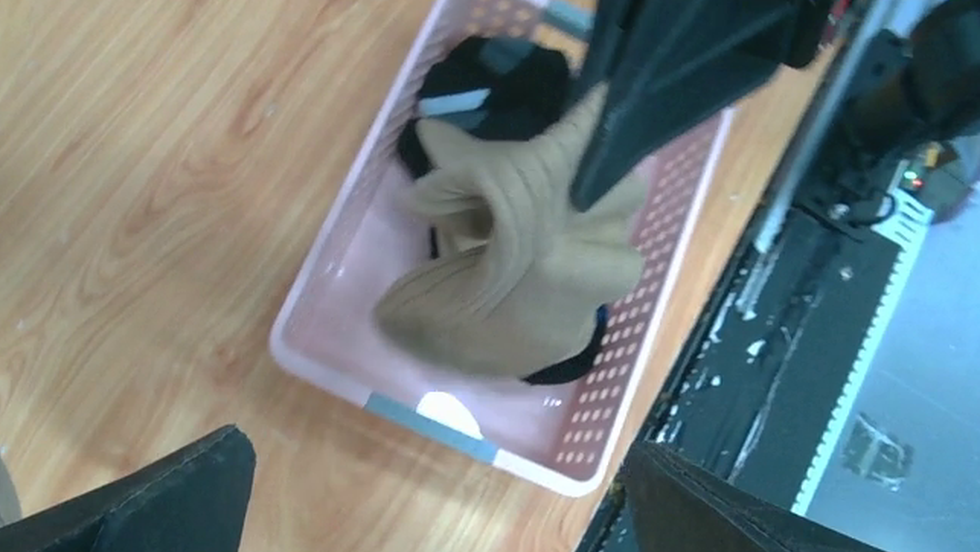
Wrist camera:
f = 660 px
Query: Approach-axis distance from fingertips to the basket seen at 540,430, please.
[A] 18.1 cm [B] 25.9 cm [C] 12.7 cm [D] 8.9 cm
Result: [A]
